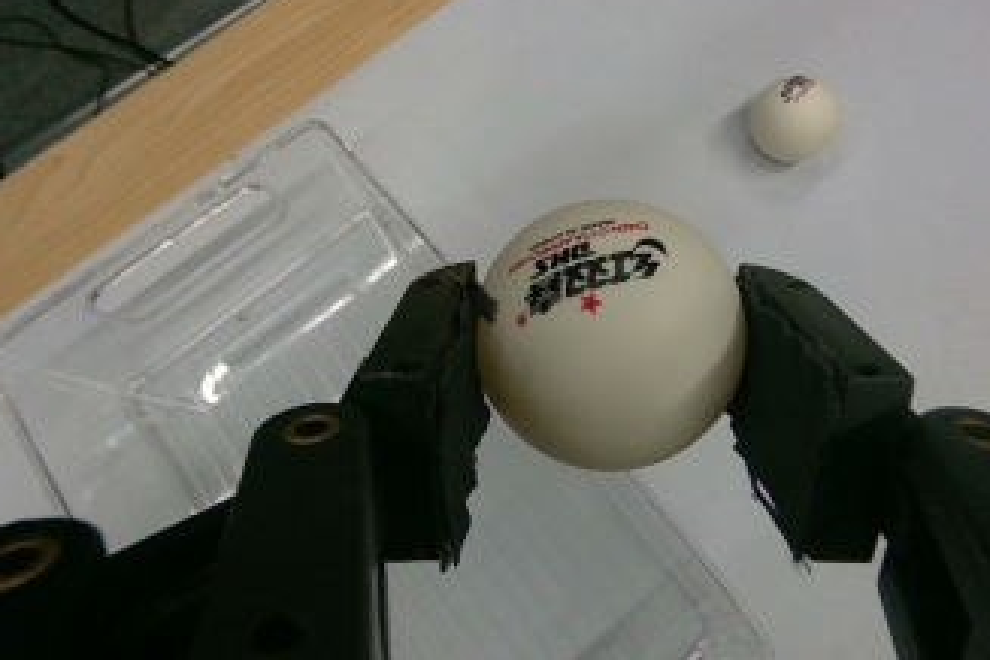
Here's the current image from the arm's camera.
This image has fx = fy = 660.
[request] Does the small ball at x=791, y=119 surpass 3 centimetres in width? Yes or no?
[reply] Yes
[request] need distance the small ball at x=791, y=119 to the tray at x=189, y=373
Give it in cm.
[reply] 30.3 centimetres
